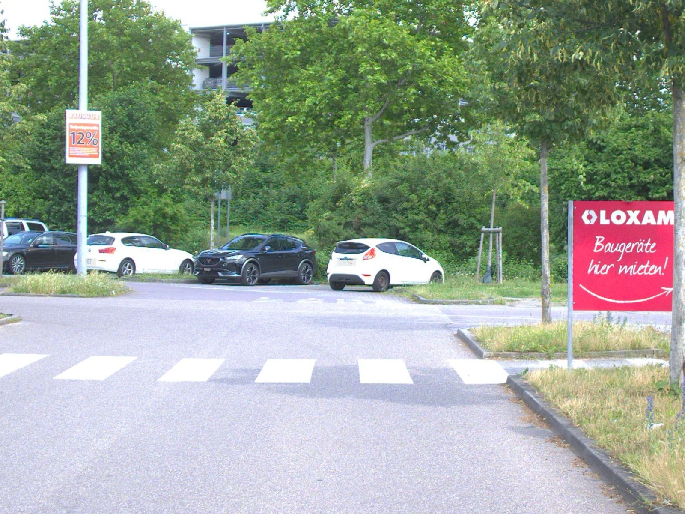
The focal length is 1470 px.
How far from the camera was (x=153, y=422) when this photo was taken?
11.3 meters

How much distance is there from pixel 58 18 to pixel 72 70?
7.67 feet

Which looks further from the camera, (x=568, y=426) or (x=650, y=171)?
(x=650, y=171)

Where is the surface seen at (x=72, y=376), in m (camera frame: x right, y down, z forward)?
(-2.65, 1.16, 14.41)

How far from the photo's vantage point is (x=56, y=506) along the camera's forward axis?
312 inches

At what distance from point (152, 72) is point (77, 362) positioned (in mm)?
53165

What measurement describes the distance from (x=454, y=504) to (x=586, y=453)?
2.15m

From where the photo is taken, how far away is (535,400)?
1284 cm

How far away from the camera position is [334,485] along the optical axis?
8639 millimetres

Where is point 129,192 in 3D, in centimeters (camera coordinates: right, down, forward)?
(-824, -250, 5696)

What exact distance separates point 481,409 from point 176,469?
3.80m

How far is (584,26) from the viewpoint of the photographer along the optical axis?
1126cm

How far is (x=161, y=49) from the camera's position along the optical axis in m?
68.2

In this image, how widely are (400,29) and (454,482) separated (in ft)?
156

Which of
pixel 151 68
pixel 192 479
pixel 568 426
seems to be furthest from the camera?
pixel 151 68

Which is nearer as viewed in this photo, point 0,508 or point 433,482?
point 0,508

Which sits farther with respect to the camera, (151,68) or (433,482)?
(151,68)

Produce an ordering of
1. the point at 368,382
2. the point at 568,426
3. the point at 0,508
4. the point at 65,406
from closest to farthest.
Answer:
the point at 0,508
the point at 568,426
the point at 65,406
the point at 368,382

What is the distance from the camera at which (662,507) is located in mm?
7617

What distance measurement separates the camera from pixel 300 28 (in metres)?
59.8

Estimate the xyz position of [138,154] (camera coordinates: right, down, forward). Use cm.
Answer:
(-784, -392, 5658)

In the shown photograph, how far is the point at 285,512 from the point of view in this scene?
7.90 meters

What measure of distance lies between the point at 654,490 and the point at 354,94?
174 ft
